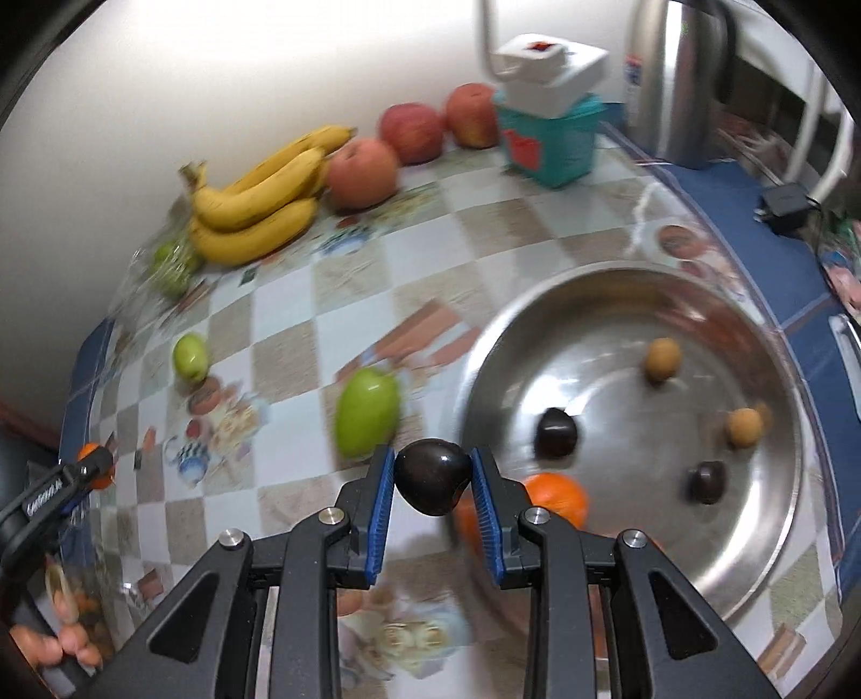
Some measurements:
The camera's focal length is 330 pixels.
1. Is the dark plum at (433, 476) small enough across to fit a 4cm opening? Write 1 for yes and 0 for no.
1
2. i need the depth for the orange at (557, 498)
13.7cm
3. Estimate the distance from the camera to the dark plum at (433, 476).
11.1cm
